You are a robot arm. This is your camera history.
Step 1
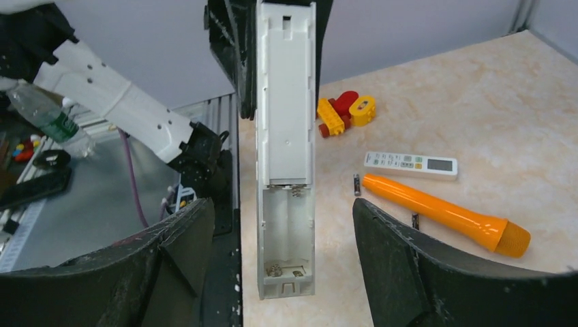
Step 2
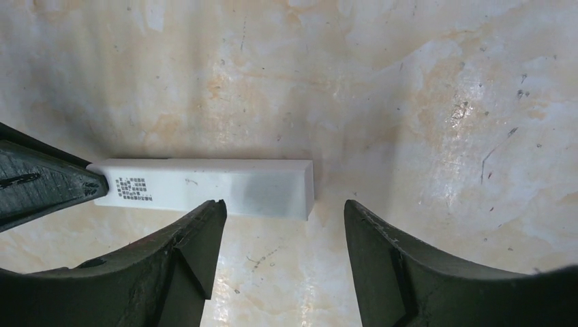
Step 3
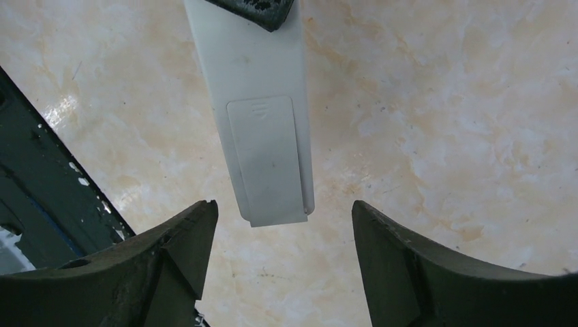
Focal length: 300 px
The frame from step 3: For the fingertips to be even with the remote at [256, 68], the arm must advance 0.7 cm.
